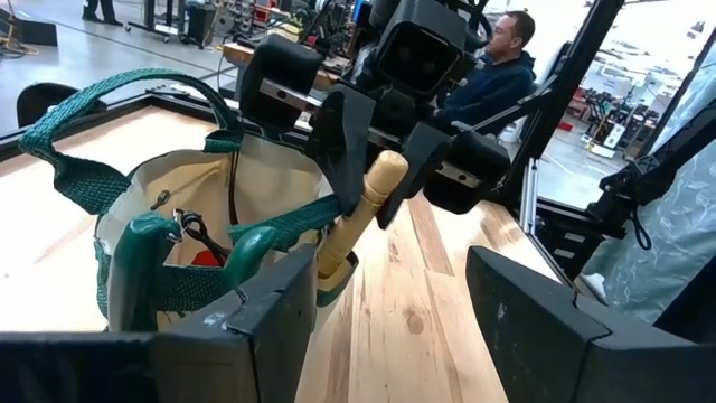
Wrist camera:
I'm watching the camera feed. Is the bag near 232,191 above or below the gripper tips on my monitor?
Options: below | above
above
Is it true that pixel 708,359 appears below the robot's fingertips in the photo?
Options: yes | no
yes
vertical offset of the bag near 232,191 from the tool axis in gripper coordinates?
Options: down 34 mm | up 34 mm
down 34 mm
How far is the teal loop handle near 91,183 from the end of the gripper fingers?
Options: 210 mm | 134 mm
134 mm
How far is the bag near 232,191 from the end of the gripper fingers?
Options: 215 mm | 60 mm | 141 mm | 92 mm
215 mm
